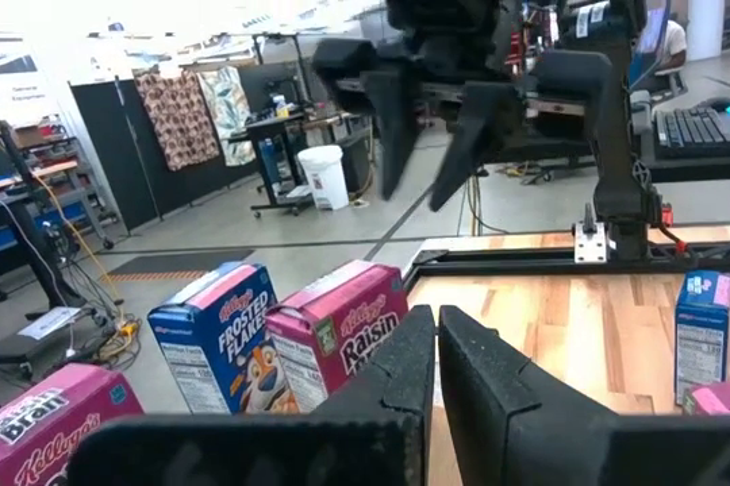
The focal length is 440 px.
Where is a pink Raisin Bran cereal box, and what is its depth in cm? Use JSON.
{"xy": [330, 324], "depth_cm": 22.6}
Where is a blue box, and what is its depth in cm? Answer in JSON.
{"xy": [703, 311], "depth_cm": 39.8}
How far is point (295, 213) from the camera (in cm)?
460.5
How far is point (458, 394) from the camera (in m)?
0.081
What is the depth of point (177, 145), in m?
5.170
